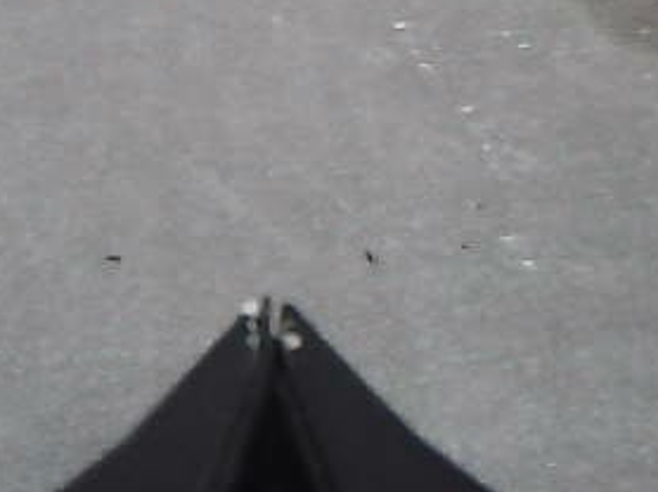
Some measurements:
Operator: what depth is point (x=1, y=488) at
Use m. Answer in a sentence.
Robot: Relative to the camera, point (x=1, y=488) sits at a depth of 0.24 m.
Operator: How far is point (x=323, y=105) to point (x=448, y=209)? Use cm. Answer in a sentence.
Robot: Measured point to point, point (x=323, y=105) and point (x=448, y=209) are 6 cm apart.
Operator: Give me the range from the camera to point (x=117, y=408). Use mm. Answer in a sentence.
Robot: Seen from the camera, point (x=117, y=408) lies at a depth of 262 mm.
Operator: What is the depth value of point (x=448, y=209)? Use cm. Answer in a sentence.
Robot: From the lens, point (x=448, y=209) is about 33 cm away.
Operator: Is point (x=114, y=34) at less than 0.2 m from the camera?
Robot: No
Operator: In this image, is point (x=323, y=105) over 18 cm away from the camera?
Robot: Yes
